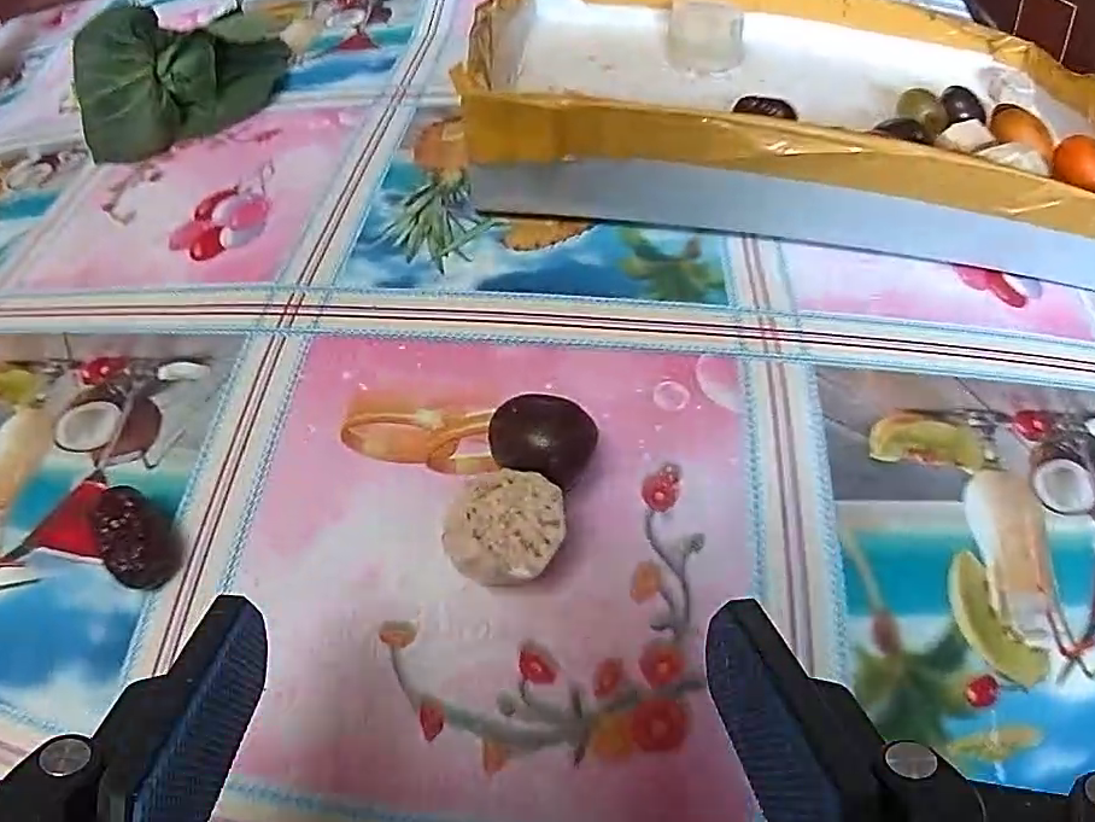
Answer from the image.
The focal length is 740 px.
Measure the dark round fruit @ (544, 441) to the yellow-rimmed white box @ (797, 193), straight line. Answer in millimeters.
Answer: The 3D distance between the dark round fruit @ (544, 441) and the yellow-rimmed white box @ (797, 193) comes to 124 mm.
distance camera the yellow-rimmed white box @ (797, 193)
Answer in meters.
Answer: The yellow-rimmed white box @ (797, 193) has a depth from the camera of 0.212 m.
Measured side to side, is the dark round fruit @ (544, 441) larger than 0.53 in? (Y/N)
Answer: Y
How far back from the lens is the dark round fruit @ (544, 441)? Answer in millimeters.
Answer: The depth of the dark round fruit @ (544, 441) is 162 mm.
